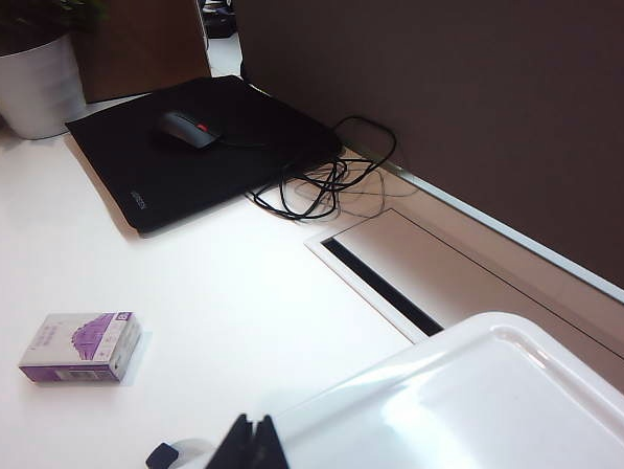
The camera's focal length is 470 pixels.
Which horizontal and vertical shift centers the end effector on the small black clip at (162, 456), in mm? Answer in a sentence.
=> Before approaching the small black clip at (162, 456), the arm must first move 81 millimetres to the left and 188 millimetres down.
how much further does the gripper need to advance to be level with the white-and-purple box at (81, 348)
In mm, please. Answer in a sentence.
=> The remaining forward travel before the fingers are even with the white-and-purple box at (81, 348) is 209 millimetres.
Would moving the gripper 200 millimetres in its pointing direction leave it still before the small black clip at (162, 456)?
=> nope
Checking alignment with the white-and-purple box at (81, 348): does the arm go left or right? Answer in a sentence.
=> To center on the white-and-purple box at (81, 348), the arm must translate left.
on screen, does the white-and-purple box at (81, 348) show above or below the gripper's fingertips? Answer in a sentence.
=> The white-and-purple box at (81, 348) appears above the gripper's fingertips in the 2D image.
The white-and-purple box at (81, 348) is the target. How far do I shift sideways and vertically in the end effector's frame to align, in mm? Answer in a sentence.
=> The sideways and vertical offset from the gripper's axis to the white-and-purple box at (81, 348) is 165 millimetres to the left and 176 millimetres down.
